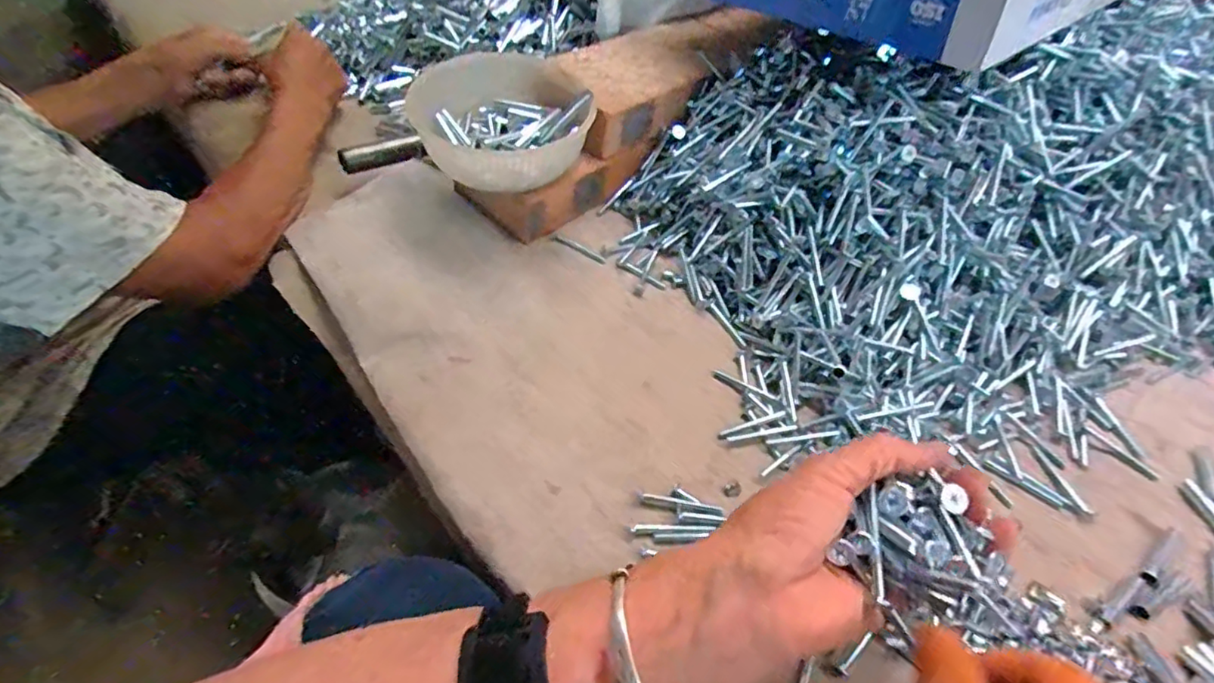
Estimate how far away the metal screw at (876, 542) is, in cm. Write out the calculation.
Opposite edges: (872, 484), (879, 604)
Actual size ≈ 5.2 cm
Size in pixels = √((879 − 872)² + (604 − 484)²) = 120 px
Focal length ≈ 590 px
Distance = focal length × actual size / size in pixels = 590 × 5.2 / 120 = 25.6 cm
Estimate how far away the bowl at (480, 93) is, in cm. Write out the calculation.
Opposite edges: (404, 115), (596, 115)
Actual size ≈ 16.9 cm
Size in pixels = 596 − 404 = 192 px
Distance = focal length × actual size / size in pixels = 590 × 16.9 / 192 = 51.9 cm
